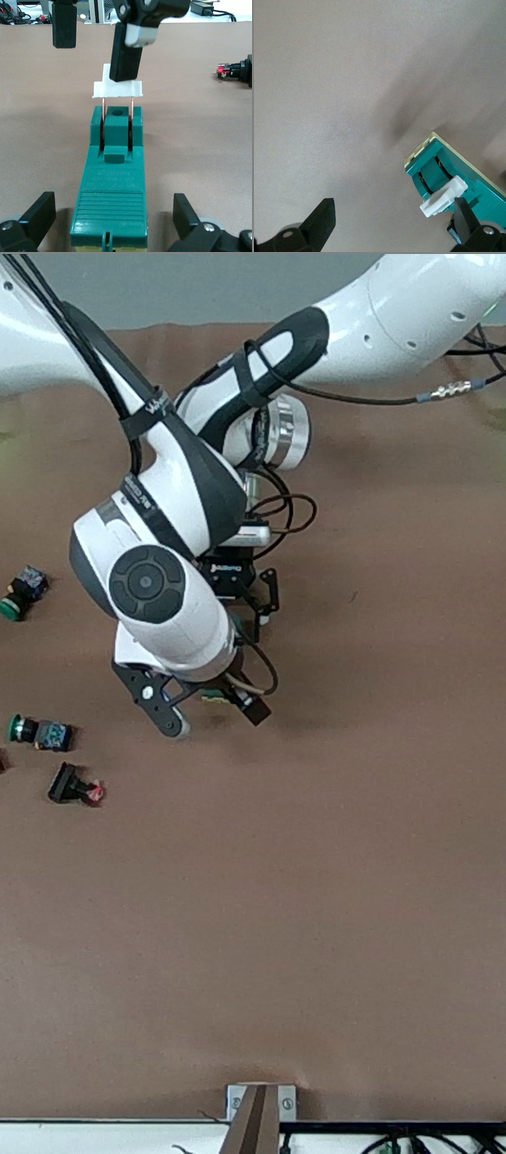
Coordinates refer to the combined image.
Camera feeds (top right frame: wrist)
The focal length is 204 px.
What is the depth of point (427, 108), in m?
0.200
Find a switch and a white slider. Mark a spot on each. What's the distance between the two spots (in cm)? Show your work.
Switch: pixel (469, 186), depth ≈ 17.2 cm
White slider: pixel (444, 197), depth ≈ 15.8 cm
Offset in the image plane ≈ 2.4 cm
Depth offset = 17.2 - 15.8 = 1.4 cm
Distance = √(offset in the image plane² + depth offset²) = √(2.4² + 1.4²) = 2.8 cm
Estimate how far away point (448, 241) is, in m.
0.252
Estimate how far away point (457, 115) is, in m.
0.201
